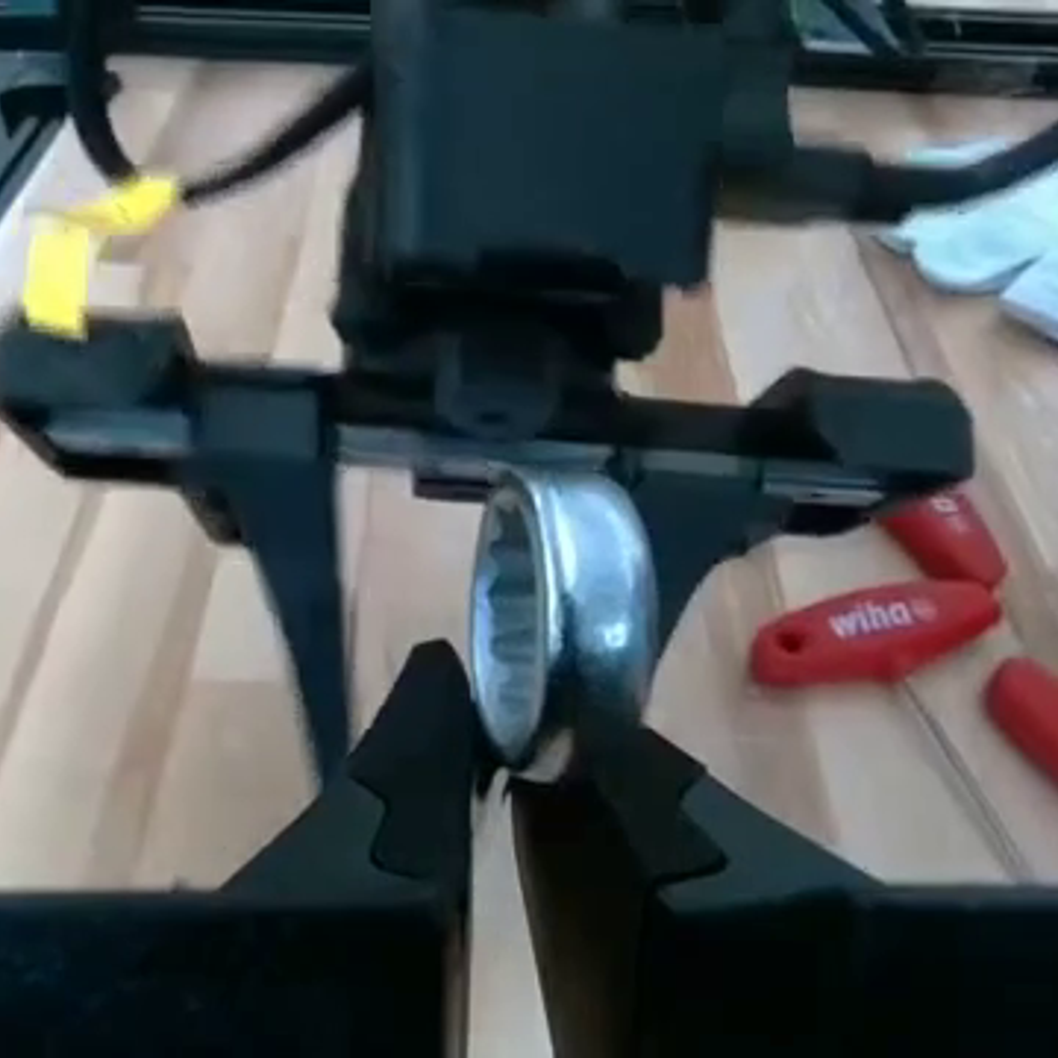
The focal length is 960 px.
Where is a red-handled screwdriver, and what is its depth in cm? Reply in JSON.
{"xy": [938, 527], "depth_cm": 29.8}
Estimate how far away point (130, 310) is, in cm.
39.2
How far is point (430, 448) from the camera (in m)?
0.176
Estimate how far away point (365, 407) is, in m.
0.174
